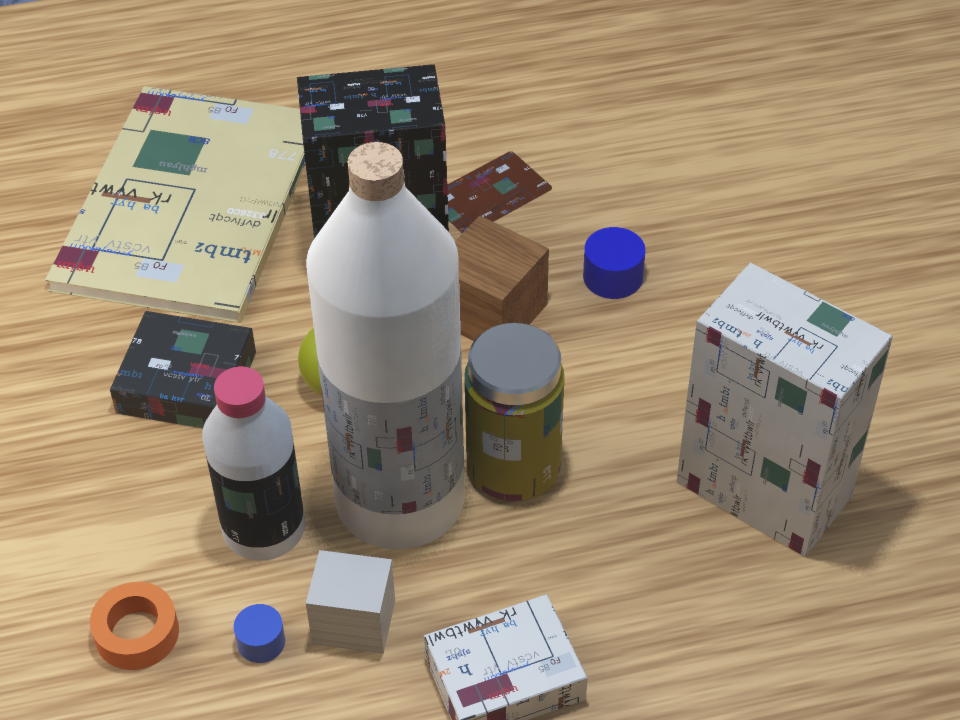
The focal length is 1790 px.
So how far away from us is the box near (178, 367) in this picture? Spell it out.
One hundred twenty-five centimetres.

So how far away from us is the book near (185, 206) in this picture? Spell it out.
One hundred thirty-eight centimetres.

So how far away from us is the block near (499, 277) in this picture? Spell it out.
One hundred twenty-six centimetres.

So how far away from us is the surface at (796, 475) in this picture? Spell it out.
One hundred thirteen centimetres.

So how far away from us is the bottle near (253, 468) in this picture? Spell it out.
One hundred eleven centimetres.

